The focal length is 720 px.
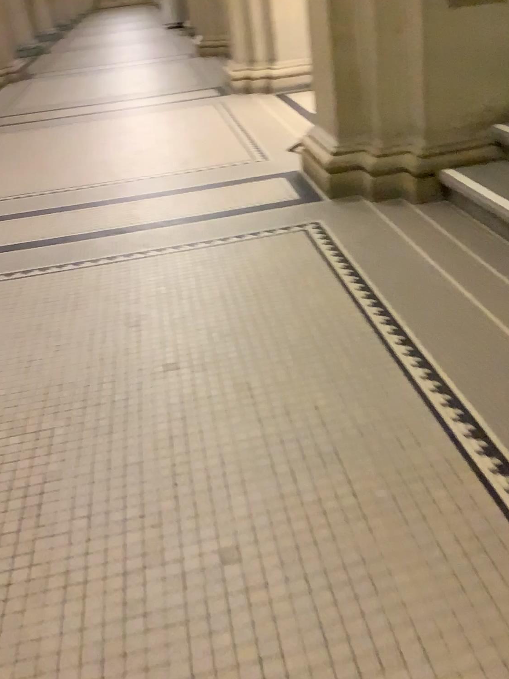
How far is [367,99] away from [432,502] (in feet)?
8.57

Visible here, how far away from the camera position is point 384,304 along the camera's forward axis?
273 centimetres

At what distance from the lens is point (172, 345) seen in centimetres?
265

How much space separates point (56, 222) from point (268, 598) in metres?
3.15

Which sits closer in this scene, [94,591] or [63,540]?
[94,591]

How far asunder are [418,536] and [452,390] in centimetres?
62

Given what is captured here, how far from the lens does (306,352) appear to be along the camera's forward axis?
2.48m

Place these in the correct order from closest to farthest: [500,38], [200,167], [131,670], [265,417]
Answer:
[131,670] < [265,417] < [500,38] < [200,167]

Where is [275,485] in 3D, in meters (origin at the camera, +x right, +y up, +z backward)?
(0.05, -0.37, -1.88)

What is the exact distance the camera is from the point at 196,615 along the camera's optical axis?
154 centimetres

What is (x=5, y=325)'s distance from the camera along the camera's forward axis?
2978 mm

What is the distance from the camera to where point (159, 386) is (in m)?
2.40

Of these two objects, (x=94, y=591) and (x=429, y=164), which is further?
(x=429, y=164)

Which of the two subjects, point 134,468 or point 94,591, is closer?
point 94,591

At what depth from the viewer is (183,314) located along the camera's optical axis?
2873mm

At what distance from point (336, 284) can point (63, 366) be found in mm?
1125

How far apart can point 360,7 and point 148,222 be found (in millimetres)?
1593

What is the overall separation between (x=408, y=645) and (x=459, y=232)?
89.8 inches

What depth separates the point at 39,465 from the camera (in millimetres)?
2077

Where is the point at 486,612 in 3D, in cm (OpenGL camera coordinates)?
(46, -54, -146)

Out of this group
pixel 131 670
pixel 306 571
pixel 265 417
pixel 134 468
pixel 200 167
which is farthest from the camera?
pixel 200 167

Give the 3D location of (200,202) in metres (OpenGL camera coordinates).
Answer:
(-0.32, 0.81, -4.24)

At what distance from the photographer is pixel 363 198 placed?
3.86m
